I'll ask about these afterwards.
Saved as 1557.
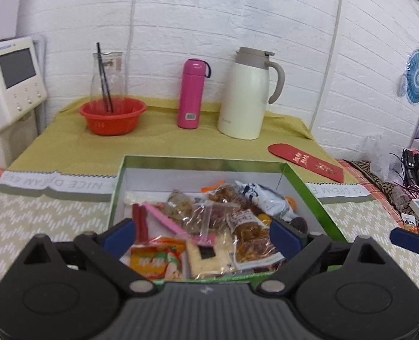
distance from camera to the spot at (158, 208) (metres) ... 0.292
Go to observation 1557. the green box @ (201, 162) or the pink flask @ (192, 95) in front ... green box
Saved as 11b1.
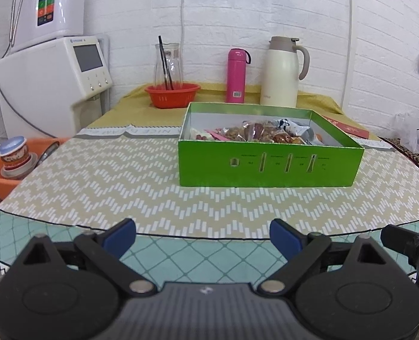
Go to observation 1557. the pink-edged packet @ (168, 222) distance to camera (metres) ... 0.278
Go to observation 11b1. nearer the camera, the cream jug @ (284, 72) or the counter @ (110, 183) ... counter
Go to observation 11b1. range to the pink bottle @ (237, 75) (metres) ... 0.697
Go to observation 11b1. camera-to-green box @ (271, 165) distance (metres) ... 0.289
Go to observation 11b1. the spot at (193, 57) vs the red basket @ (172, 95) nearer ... red basket @ (172, 95)
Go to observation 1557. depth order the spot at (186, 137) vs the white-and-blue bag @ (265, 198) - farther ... spot at (186, 137)
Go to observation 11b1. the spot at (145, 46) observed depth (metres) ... 0.710
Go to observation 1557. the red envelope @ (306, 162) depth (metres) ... 0.558
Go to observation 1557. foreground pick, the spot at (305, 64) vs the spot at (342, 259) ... spot at (342, 259)
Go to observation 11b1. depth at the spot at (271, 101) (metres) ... 0.705
